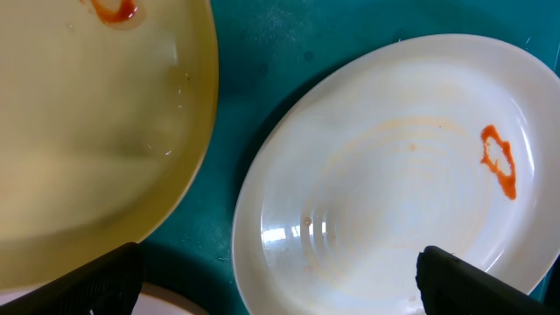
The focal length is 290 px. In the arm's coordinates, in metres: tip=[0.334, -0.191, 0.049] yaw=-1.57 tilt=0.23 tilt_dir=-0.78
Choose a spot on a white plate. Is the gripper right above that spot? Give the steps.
White plate: pixel (368, 170)
Spot straight below the gripper: (264, 200)
Gap right in the picture ≈ 0.056 m
Gap up in the picture ≈ 0.012 m
Picture right, in the arm's axes = (cos(yaw), sin(yaw)) = (cos(-1.57), sin(-1.57)) = (0.001, -1.000)
Picture up, in the arm's axes = (-sin(yaw), cos(yaw)) = (1.000, 0.001)
Move = gap right × picture right + gap up × picture up = 0.056 × (0.001, -1.000) + 0.012 × (1.000, 0.001) = (0.012, -0.056) m
Goal = tip + move = (0.334, -0.191) + (0.012, -0.056) = (0.346, -0.247) m
Distance to move = √(0.012² + (-0.056)²) = 0.057 m
Lined up (within 0.02 m)? 0.057 ≥ 0.02, so no
